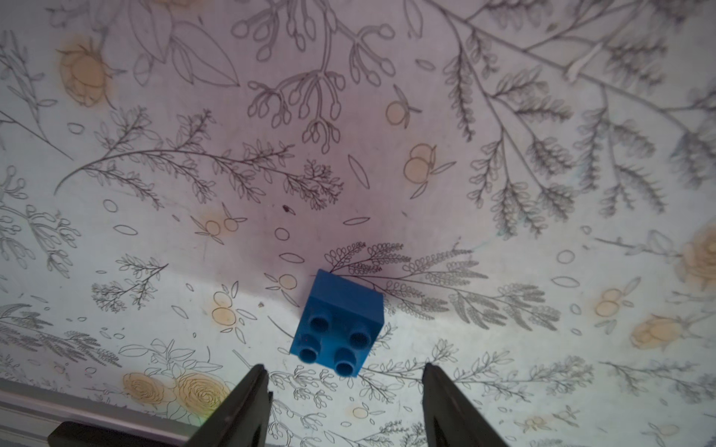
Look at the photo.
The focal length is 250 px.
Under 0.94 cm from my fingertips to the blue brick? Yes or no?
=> No
